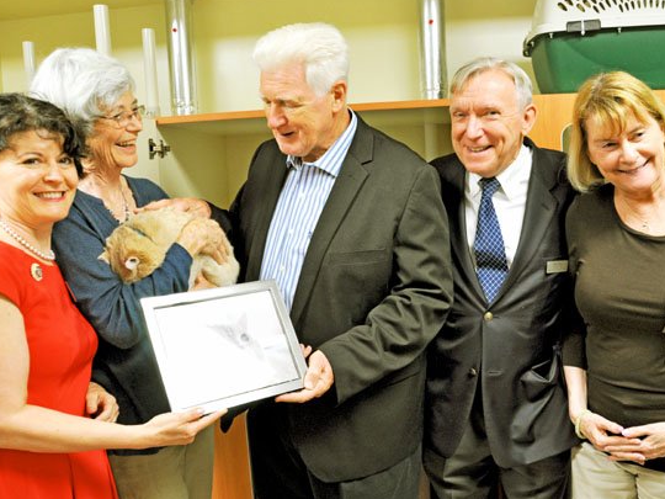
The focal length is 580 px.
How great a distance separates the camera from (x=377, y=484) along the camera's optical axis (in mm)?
1321

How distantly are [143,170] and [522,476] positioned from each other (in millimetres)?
1395

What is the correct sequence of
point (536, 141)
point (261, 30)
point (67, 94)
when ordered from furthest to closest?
point (261, 30), point (536, 141), point (67, 94)

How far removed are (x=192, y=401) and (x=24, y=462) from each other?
11.7 inches

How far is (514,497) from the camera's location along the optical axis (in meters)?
1.50

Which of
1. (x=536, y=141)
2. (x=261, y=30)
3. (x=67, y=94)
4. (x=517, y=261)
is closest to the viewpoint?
(x=67, y=94)

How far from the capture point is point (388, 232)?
1.28 metres

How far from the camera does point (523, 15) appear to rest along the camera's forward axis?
2.15 meters

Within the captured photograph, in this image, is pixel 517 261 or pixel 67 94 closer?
pixel 67 94

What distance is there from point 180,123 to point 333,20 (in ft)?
2.54

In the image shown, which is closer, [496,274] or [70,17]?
[496,274]

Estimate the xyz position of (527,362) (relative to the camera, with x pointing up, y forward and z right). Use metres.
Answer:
(-0.28, 1.44, 0.49)

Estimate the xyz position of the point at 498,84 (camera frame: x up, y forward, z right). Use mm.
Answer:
(413, 1436, 415)

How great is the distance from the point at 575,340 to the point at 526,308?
0.48ft

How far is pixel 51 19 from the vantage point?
7.92ft

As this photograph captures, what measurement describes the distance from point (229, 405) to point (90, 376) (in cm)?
31

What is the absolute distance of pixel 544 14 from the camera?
1683 mm

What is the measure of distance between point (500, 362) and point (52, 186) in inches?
41.8

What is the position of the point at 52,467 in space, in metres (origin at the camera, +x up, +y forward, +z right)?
(-0.39, 1.06, -0.50)

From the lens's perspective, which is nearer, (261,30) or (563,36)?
(563,36)

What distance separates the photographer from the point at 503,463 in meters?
1.44

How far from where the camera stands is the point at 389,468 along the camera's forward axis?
4.39 ft

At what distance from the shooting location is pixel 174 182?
198 cm
